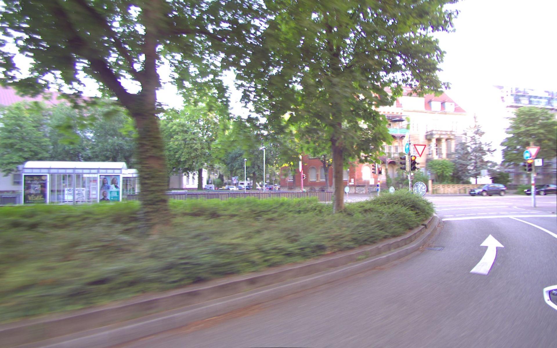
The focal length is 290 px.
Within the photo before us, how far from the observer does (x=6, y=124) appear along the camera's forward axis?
38468 mm

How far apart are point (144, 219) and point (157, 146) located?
57.2 inches

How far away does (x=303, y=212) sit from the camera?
931cm

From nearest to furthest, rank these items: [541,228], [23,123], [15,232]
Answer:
1. [15,232]
2. [541,228]
3. [23,123]

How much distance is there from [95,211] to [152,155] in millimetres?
2350

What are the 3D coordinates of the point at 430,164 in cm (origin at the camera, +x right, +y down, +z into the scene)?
(2373, -178, 4534)

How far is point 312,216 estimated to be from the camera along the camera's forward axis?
7973 millimetres

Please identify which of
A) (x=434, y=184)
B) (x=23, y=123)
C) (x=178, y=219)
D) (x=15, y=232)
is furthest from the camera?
(x=434, y=184)

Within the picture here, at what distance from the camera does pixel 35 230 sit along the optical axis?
5480 millimetres

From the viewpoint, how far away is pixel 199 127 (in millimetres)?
39242

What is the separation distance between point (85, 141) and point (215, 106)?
34.2 m

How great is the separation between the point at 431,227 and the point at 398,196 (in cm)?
151

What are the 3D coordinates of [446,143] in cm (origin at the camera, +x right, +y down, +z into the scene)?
(2981, -557, 5131)

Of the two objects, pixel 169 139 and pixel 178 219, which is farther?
pixel 169 139

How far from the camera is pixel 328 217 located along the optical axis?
8680 mm

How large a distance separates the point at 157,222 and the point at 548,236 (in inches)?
404

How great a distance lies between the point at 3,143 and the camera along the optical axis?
33.1 meters

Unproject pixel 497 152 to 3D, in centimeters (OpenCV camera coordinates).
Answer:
(4126, -423, 5421)

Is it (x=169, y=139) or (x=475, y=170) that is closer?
(x=169, y=139)

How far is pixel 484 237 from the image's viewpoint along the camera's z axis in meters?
8.03

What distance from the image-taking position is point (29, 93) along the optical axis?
9101 millimetres

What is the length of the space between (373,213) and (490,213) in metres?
8.38
